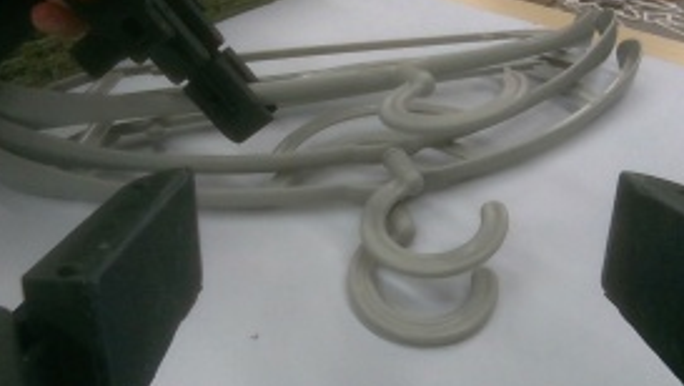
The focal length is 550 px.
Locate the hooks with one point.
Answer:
[424, 279]

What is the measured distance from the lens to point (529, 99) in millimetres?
324

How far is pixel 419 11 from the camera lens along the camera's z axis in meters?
0.471

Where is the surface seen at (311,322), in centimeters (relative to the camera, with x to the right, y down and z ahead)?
(-1.2, 5.3, 22.9)

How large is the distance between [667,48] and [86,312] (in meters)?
0.510

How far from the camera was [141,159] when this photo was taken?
28.6 centimetres

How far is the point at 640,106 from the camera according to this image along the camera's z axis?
34.7cm

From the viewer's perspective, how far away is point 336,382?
208mm

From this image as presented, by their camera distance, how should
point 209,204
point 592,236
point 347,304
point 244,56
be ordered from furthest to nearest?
point 244,56 > point 209,204 > point 592,236 > point 347,304

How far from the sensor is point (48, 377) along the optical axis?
0.068m

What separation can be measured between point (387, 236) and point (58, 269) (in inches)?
6.97

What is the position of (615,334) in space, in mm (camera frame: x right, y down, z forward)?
(109, 56, 218)

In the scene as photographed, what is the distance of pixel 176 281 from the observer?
0.090 meters

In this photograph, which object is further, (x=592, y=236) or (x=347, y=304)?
(x=592, y=236)

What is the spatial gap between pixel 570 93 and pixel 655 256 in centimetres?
29.6

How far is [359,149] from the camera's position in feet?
0.975

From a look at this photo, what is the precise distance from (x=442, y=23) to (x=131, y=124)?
26.3 cm
